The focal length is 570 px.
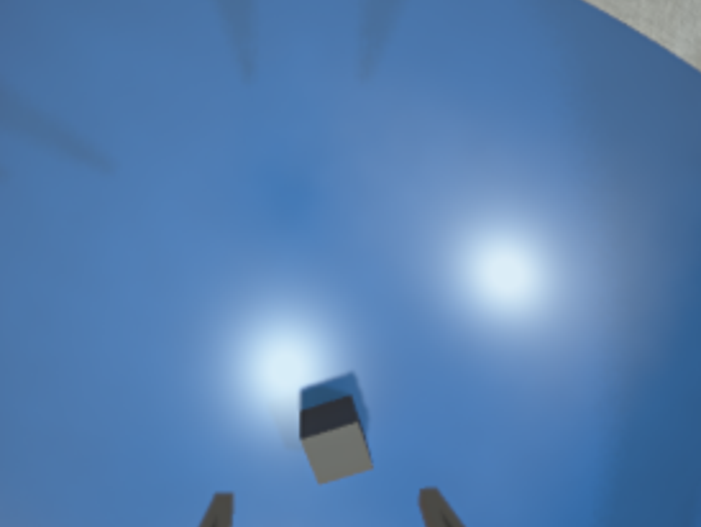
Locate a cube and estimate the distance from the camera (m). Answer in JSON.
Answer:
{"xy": [333, 441], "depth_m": 0.267}

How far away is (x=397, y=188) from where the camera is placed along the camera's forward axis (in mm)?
269

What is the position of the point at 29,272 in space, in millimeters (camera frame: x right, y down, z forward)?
(-161, 2, 258)

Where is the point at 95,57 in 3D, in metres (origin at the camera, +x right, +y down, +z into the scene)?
(-0.115, -0.098, 0.237)

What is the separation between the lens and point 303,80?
0.826 ft

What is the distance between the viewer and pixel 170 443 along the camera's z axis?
0.29 m

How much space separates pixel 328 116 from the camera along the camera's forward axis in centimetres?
25.7

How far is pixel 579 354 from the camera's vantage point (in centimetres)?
30.3

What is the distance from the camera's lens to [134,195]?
0.839 ft

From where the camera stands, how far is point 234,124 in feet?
0.83

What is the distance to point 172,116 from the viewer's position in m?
0.25
